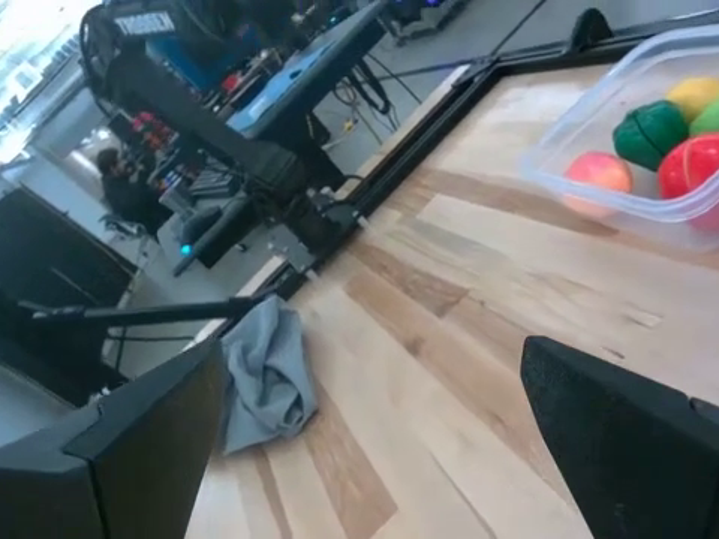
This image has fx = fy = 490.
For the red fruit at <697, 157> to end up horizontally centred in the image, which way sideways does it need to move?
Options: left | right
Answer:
left
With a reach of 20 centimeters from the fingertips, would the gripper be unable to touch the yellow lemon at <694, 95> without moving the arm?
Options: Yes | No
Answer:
Yes
